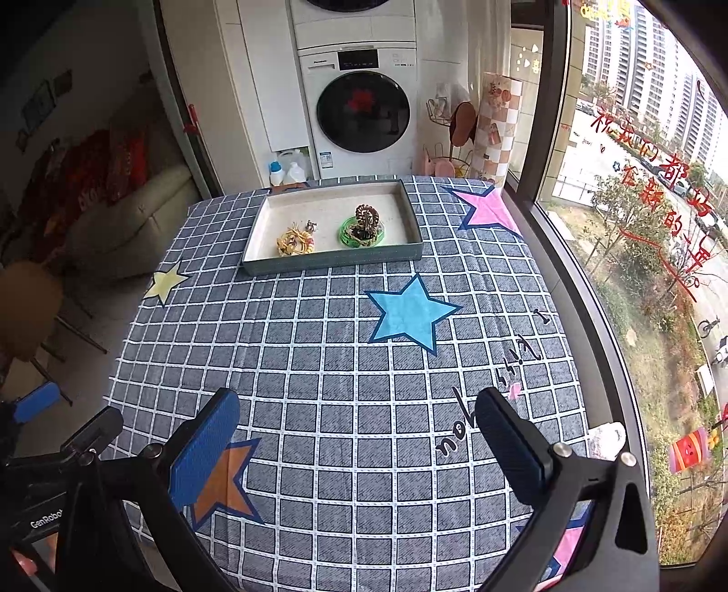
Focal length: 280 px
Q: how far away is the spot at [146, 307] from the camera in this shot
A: Close to 44.3 cm.
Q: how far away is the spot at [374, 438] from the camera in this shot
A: Close to 29.2 cm.
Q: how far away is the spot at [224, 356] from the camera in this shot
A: Close to 36.7 cm.
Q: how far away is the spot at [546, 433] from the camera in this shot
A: Close to 26.3 cm.
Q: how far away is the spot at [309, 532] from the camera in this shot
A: Close to 23.2 cm.
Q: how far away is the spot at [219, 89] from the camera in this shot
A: Close to 82.9 cm.
